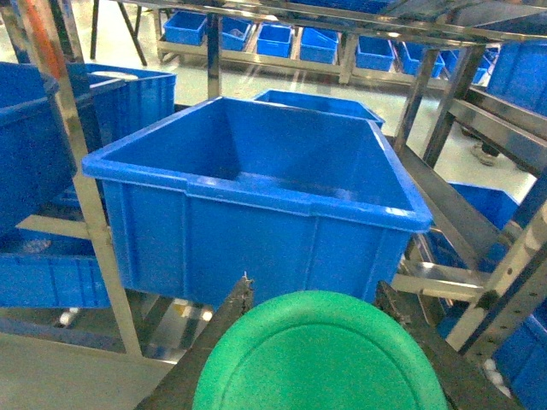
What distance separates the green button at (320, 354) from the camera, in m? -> ~0.063 meters.
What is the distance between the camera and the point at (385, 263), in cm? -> ~35.6 centimeters.
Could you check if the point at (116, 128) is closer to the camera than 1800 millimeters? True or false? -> True.
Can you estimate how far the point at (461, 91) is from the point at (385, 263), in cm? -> ~86.5 centimeters.
